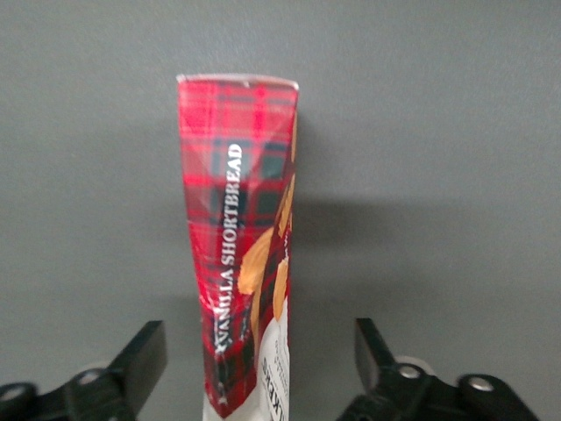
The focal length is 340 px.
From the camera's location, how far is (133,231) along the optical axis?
0.229 metres

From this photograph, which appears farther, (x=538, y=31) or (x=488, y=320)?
(x=488, y=320)

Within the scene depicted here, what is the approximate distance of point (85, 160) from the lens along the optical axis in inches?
8.62

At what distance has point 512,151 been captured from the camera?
22.2 cm

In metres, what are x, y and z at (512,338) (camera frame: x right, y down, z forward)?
(0.169, 0.091, 0.249)

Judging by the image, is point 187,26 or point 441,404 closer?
point 441,404

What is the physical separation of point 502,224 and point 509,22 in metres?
0.128

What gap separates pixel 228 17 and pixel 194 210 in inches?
5.76

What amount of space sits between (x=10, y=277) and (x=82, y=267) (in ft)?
0.166

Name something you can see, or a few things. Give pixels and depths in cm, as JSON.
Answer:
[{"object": "box", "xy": [241, 245], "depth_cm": 11.9}]

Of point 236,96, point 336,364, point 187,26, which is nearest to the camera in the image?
point 236,96

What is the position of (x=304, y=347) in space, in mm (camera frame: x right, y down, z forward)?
(16, 97, 248)

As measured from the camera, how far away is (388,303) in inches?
9.53

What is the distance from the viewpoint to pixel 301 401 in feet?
0.843

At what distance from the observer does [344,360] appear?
0.251m

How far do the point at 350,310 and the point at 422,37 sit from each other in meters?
0.184

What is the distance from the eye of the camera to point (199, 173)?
0.113 meters

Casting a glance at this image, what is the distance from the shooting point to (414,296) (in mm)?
241
